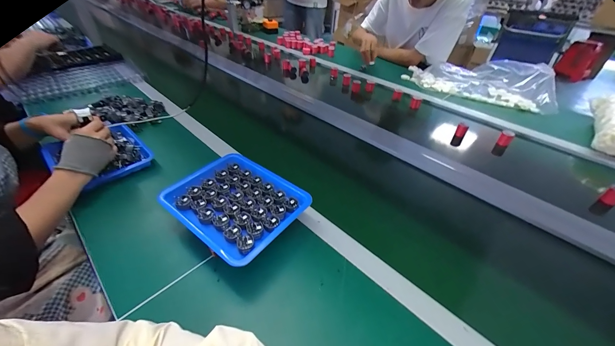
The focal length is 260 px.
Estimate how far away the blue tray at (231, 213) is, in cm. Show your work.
Opposite edges: (197, 170), (270, 243)
Actual size ~ 17.9 cm
Size in the image = sqrt((270 - 197)**2 + (243 - 170)**2) = 103 px
Depth = focal length * actual size / size in the image = 260 * 17.9 / 103 = 45.2 cm
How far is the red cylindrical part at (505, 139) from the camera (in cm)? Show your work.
Opposite edges: (509, 130), (501, 146)
Actual size ~ 5.1 cm
Size in the image = sqrt((509 - 501)**2 + (146 - 130)**2) = 18 px
Depth = focal length * actual size / size in the image = 260 * 5.1 / 18 = 73.7 cm
